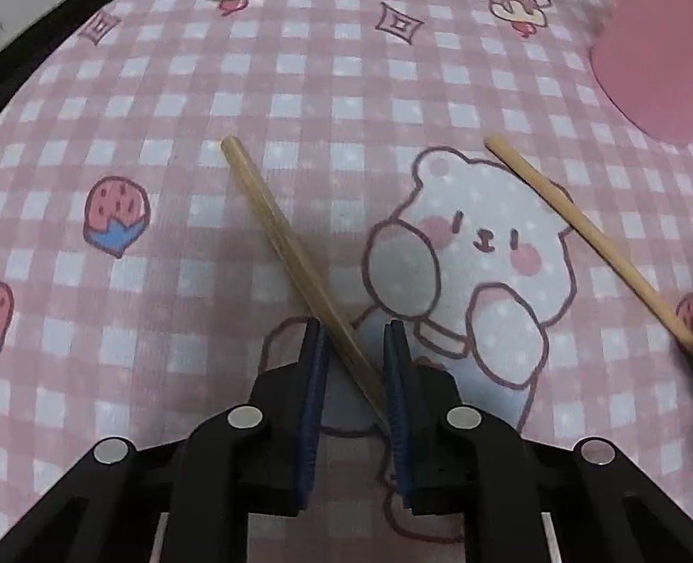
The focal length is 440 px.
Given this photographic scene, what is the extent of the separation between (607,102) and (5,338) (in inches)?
10.98

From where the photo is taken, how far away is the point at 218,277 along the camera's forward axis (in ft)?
0.442

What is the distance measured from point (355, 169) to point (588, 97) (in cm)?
12.8

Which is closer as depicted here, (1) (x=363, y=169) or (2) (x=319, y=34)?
(1) (x=363, y=169)

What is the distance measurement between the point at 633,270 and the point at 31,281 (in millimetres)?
222

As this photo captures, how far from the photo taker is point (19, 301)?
124 mm

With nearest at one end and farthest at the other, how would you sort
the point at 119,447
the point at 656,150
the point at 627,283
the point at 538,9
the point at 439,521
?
the point at 119,447 → the point at 439,521 → the point at 627,283 → the point at 656,150 → the point at 538,9

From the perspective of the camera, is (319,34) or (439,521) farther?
(319,34)

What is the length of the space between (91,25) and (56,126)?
7.0cm

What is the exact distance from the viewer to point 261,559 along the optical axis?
4.24 inches

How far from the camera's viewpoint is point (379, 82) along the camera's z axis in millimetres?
168

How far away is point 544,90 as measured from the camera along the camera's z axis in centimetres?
17.6

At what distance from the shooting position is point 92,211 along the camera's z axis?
0.451 feet

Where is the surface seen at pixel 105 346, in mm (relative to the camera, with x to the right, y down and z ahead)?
(-75, 22, 124)

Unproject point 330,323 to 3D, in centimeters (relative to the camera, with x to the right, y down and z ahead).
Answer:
(-0.5, 1.3, 13.2)

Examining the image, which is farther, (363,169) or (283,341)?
(363,169)

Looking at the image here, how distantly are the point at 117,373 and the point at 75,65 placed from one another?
145 millimetres

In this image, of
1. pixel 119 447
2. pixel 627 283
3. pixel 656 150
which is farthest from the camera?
pixel 656 150

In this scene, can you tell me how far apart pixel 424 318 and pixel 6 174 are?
0.173m

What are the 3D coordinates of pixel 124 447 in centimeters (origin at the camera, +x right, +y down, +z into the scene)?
(-4.1, 3.2, 7.1)

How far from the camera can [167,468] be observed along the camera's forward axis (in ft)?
0.246

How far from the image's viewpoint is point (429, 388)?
0.304 feet

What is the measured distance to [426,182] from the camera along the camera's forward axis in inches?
6.02
